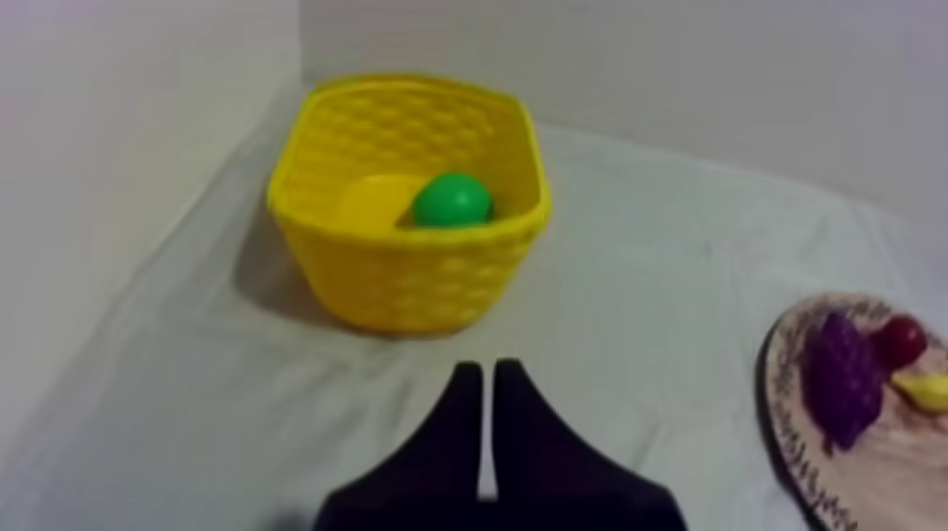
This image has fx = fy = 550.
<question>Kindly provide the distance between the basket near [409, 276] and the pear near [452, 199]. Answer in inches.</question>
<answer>Best guess: 4.8 inches.</answer>
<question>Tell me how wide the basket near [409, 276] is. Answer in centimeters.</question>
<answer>The basket near [409, 276]: about 18.1 centimeters.</answer>
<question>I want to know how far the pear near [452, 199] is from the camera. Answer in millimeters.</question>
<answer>It's about 443 millimeters away.</answer>
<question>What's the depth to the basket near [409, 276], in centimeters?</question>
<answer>34.1 centimeters or so.</answer>
